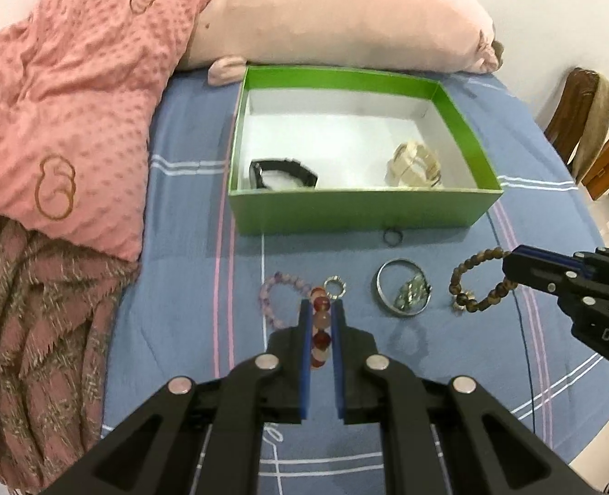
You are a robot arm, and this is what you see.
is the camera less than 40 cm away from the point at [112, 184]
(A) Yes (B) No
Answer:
A
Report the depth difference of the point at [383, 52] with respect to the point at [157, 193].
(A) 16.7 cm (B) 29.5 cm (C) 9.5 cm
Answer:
C
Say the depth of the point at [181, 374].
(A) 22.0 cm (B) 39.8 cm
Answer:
A
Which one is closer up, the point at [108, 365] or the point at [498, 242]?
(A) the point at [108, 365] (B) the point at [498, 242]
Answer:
A
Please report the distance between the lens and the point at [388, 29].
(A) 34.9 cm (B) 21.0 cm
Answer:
A
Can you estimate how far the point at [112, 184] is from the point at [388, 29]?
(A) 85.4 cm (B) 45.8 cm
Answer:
B
